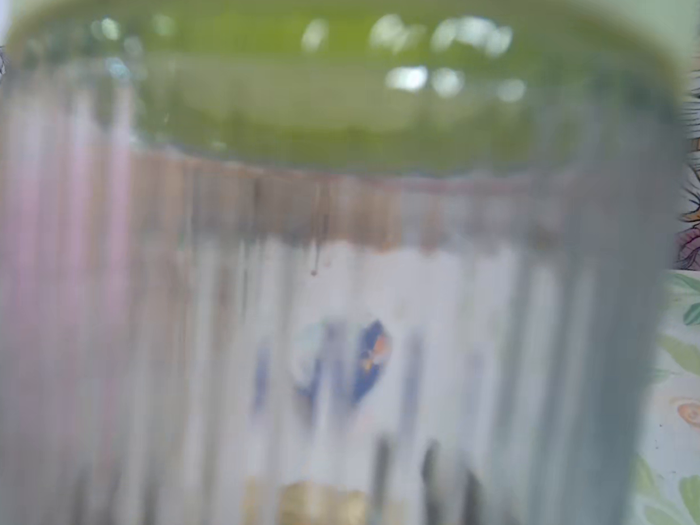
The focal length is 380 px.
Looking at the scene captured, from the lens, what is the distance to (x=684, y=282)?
0.504 metres

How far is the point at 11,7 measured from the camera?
0.343 metres

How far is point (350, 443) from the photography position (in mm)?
207

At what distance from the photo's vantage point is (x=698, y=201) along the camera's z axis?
0.537 metres

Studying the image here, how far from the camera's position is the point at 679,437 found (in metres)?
0.361

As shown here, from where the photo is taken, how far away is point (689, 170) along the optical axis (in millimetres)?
522
